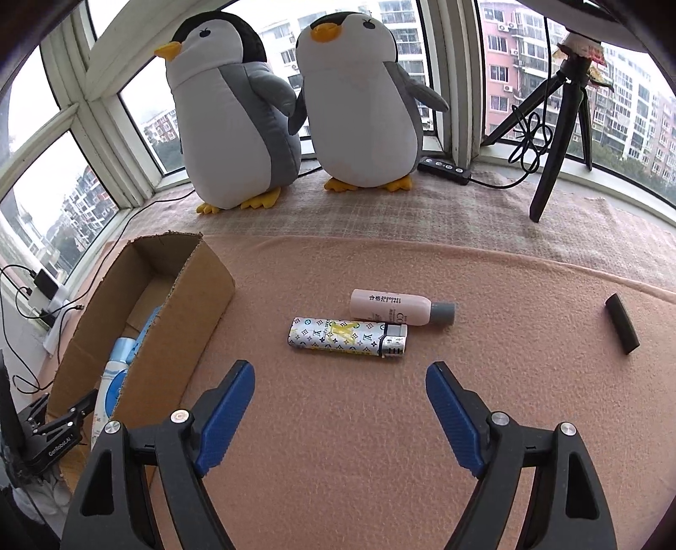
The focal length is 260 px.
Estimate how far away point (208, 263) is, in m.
0.19
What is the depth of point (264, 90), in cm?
22.2
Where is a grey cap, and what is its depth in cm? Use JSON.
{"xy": [442, 314], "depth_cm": 16.1}
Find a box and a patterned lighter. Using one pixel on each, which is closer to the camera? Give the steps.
Box: at (153, 380), depth ≈ 14.5 cm
Patterned lighter: at (348, 336), depth ≈ 17.1 cm
Comparison: 14.5 < 17.1
Closer to the camera: box
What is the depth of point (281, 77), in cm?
22.3
